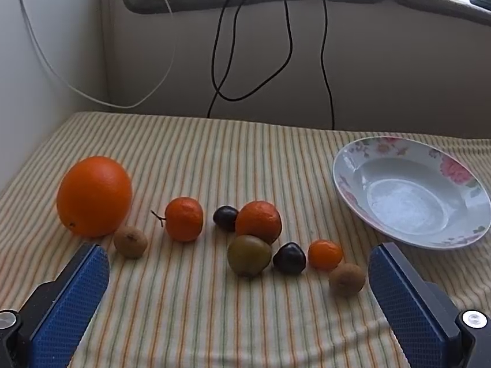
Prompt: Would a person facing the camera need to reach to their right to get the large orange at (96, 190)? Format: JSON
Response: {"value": "yes"}

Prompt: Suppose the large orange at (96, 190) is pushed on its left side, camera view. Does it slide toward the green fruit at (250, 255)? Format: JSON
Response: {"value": "yes"}

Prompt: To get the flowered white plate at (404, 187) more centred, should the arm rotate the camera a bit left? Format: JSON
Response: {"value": "no"}

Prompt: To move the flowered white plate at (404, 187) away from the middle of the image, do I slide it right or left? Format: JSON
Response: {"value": "right"}

